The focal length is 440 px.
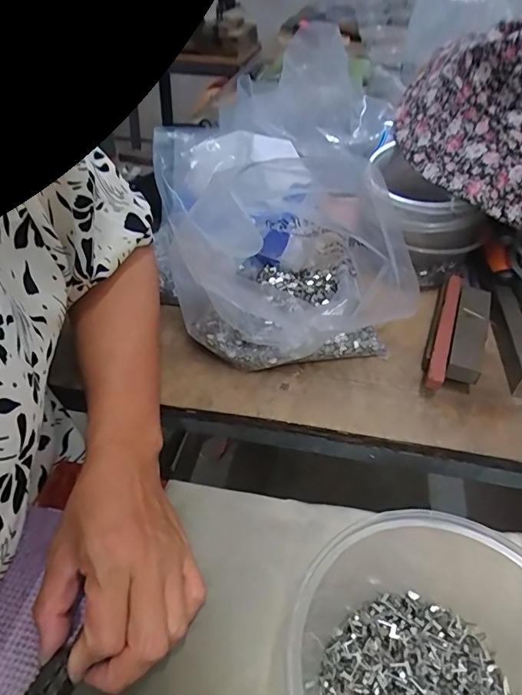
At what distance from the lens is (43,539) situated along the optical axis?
299 mm

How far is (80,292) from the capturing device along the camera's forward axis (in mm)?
309

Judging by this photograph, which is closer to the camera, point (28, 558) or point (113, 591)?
point (113, 591)

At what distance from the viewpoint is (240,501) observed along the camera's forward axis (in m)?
0.33

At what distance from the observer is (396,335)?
1.340ft

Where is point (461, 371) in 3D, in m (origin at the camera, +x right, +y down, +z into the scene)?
(0.153, 0.018, 0.339)

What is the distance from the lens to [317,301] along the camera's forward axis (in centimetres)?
40.6

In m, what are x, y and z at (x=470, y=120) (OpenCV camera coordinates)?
(0.172, -0.187, 0.366)

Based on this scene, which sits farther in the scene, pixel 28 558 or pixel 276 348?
pixel 276 348

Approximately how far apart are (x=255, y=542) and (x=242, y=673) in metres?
0.07

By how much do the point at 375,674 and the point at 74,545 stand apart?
176 mm

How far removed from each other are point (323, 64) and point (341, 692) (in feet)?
1.65

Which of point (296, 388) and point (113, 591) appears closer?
point (113, 591)

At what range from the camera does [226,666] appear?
246 millimetres

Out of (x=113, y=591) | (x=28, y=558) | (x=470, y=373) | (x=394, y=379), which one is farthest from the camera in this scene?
(x=394, y=379)

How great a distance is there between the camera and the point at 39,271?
265 mm

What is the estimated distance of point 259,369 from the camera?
14.54 inches

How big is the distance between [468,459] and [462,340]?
0.11 m

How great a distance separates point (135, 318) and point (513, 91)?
1.097ft

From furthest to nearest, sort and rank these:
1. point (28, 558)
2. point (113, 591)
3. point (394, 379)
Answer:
1. point (394, 379)
2. point (28, 558)
3. point (113, 591)

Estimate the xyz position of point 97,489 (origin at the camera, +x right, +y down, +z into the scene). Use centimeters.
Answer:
(-9.4, 8.1, 25.5)

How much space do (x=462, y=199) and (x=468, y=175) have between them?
21 millimetres

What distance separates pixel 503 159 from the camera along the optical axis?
35.1cm
